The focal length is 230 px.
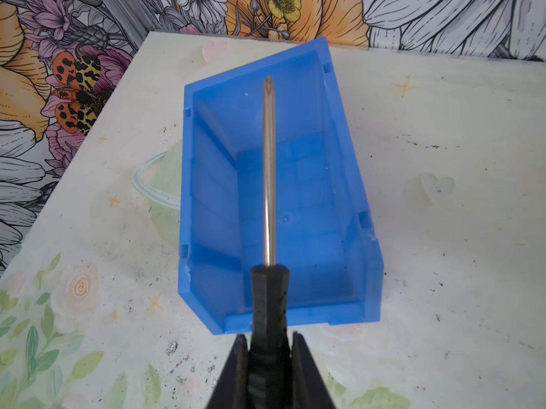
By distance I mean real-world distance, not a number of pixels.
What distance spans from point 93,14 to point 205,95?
43.1 cm

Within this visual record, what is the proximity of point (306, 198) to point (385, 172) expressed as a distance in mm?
99

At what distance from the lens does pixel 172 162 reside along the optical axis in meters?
0.37

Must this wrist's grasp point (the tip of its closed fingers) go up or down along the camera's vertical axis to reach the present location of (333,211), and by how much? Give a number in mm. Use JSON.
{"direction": "up", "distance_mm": 45}

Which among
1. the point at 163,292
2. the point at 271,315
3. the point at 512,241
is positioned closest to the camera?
the point at 271,315

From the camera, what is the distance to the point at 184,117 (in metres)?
0.24

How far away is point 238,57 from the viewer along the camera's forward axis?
40.9 centimetres

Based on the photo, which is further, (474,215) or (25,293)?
(25,293)

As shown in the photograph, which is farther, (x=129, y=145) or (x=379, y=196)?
(x=129, y=145)

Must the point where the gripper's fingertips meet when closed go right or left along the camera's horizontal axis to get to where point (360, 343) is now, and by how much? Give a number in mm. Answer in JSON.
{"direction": "right", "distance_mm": 92}

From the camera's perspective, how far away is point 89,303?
32.8cm

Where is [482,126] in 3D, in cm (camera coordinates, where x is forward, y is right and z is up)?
(27.0, 24.0, 8.3)

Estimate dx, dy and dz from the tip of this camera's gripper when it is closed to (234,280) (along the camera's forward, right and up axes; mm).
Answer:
(168, -42, -28)

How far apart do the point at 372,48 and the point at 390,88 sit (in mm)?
94

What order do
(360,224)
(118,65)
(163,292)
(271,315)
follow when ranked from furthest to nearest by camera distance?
(118,65) → (163,292) → (360,224) → (271,315)

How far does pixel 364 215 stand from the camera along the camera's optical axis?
161 millimetres

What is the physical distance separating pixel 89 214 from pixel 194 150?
0.29m

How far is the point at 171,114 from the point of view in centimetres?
41.1

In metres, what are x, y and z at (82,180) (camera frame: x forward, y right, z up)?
(0.415, -0.348, 0.040)

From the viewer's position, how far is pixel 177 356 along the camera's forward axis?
0.27 metres

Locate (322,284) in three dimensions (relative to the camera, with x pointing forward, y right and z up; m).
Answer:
(0.256, 0.056, -0.085)

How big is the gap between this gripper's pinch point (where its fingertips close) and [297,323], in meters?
0.12

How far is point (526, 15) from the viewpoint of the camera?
0.27 m

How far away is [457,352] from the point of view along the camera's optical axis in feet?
0.69

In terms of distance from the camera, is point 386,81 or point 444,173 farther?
point 386,81

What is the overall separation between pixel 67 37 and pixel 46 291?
432 mm

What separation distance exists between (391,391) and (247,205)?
24.2 centimetres
